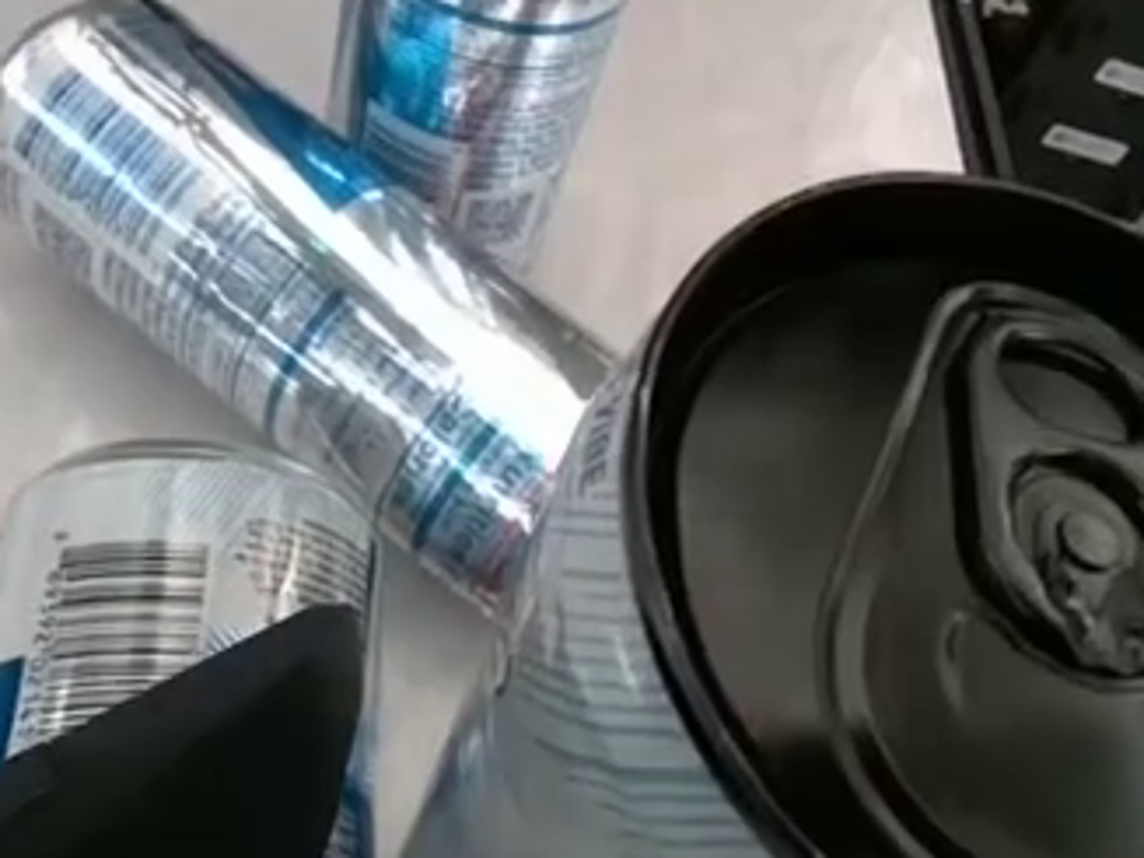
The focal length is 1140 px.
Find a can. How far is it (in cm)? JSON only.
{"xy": [404, 369], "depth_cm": 18.6}
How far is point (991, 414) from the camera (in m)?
0.071
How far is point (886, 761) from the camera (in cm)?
6.0
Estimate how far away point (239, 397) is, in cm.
20.4
